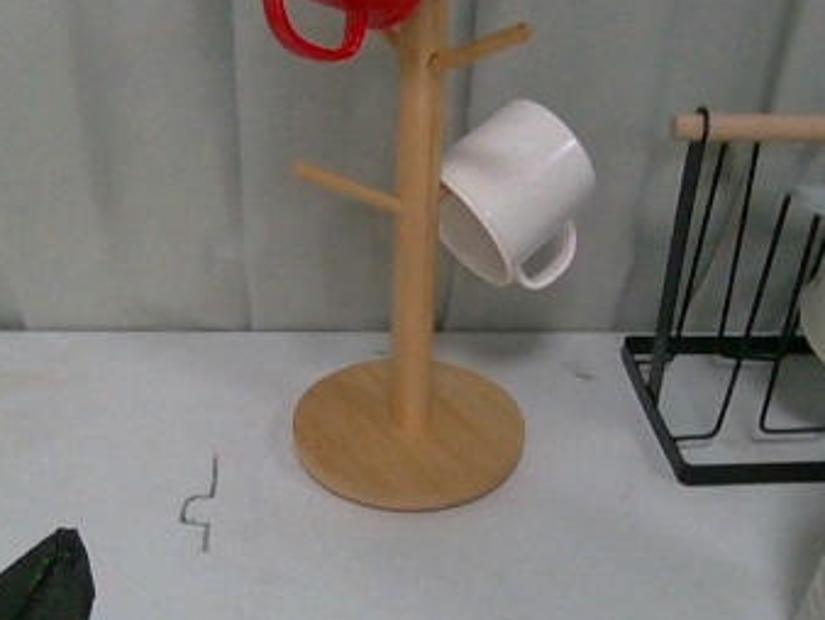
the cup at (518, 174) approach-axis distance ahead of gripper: 36.1 centimetres
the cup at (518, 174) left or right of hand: right
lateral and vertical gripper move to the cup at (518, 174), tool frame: right: 5.7 centimetres; down: 9.5 centimetres
